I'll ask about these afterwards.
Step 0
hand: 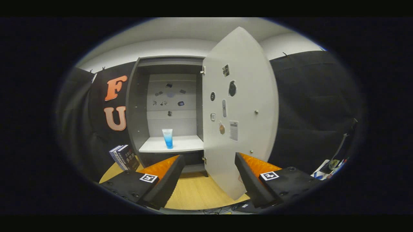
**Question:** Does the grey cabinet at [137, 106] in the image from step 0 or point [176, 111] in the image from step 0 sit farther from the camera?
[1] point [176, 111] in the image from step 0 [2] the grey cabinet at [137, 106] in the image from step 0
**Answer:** 1

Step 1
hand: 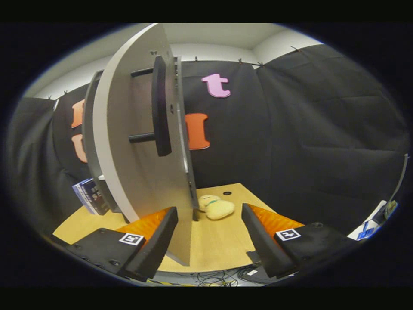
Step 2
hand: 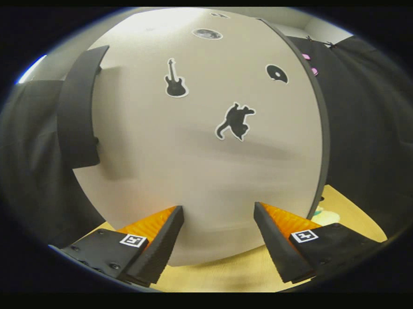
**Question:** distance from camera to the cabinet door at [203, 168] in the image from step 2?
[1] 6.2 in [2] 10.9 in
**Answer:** 1

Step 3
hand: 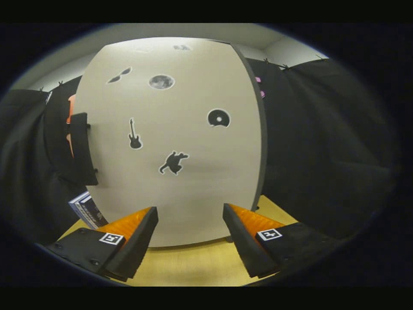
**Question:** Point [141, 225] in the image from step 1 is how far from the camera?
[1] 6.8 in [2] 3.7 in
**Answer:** 2

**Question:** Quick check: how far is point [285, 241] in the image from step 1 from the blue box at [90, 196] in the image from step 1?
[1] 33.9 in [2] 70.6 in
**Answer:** 1

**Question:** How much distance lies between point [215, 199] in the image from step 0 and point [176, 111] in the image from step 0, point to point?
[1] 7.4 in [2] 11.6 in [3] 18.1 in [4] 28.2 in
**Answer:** 4

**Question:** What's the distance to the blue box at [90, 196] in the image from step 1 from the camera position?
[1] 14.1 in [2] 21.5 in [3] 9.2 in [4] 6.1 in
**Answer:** 2

